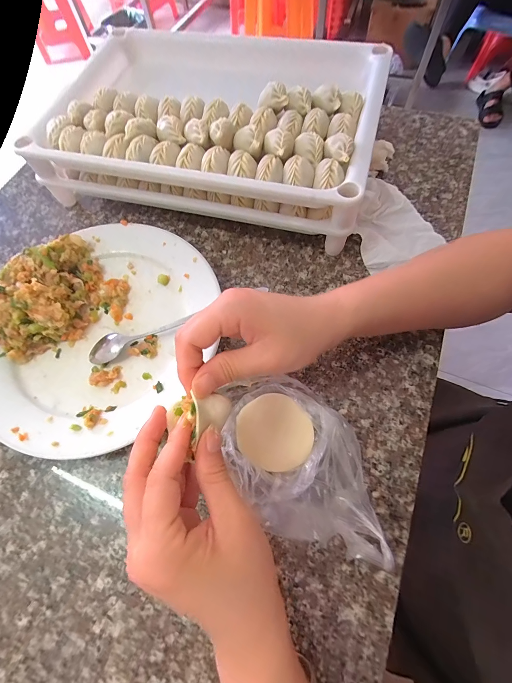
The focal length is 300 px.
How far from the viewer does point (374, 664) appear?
20.2 cm

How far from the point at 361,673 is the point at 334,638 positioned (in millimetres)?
23

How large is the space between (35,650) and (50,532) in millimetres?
74

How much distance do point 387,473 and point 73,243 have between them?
0.385 metres

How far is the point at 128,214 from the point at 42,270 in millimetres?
135

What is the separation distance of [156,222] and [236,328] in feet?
0.858

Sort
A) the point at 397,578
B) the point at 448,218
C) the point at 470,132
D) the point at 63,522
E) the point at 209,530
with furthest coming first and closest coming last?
1. the point at 470,132
2. the point at 448,218
3. the point at 63,522
4. the point at 397,578
5. the point at 209,530

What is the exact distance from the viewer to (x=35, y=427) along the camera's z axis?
26.0cm

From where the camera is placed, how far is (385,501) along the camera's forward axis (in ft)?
0.788

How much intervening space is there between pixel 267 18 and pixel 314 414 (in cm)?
246.7

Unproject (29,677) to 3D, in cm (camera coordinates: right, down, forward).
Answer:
(-16.1, 23.9, 21.1)

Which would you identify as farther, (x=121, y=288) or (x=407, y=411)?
(x=121, y=288)

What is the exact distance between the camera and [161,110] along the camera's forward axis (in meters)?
0.339

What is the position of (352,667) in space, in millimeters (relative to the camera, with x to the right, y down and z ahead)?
(66, 223, 203)

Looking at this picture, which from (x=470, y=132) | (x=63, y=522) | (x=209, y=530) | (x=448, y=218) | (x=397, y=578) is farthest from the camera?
(x=470, y=132)

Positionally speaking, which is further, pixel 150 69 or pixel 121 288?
pixel 150 69

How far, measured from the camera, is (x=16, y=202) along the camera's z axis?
1.325 feet

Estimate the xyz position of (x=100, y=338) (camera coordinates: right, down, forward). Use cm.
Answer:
(-15.8, -0.3, 30.1)

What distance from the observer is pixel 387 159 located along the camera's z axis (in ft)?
1.240

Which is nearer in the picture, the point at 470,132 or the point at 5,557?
the point at 5,557

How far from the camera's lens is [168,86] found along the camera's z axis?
44.4 cm

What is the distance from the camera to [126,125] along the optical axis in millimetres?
319

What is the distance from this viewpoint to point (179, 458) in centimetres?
17.0
